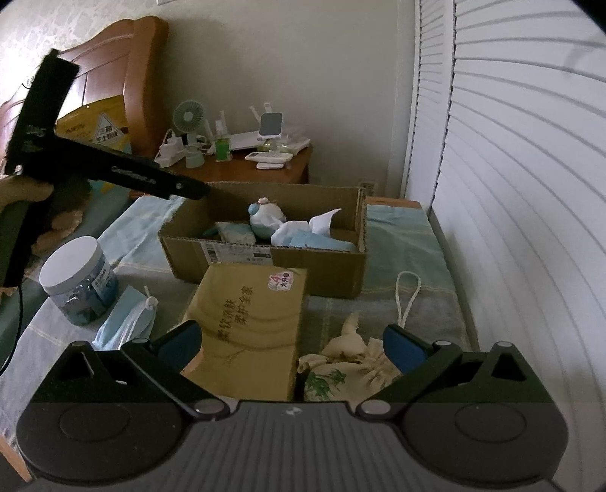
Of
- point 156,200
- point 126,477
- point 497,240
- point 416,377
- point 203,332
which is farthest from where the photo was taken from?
point 156,200

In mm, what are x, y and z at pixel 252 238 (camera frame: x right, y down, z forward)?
(-53, -29, 352)

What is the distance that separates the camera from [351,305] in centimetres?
28.9

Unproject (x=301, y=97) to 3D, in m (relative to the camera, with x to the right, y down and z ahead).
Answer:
(0.024, -0.549, 0.837)

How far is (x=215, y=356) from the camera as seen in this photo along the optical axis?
0.602 ft

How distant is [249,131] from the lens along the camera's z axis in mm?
940

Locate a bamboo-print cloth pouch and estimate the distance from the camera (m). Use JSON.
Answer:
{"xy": [341, 367], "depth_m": 0.204}

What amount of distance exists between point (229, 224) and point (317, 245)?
5.22 inches

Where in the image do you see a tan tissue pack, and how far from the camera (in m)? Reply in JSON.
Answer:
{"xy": [250, 321], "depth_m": 0.207}

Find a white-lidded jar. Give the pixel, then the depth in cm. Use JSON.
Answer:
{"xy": [78, 282], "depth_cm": 25.3}

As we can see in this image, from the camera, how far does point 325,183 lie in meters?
1.024

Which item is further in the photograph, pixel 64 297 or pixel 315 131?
pixel 315 131

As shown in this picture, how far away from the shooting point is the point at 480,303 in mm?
262

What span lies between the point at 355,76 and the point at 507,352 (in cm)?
93.7

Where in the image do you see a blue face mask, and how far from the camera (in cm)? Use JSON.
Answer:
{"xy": [125, 325], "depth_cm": 24.8}

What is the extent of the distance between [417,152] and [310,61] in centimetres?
45.4

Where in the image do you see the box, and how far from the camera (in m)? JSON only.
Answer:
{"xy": [322, 272], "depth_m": 0.275}

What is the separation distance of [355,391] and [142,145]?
3.167ft

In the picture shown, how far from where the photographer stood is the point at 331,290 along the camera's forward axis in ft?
0.954

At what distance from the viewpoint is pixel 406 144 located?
84.9 centimetres

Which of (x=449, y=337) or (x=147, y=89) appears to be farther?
(x=147, y=89)

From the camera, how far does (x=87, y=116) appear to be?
61.1 cm
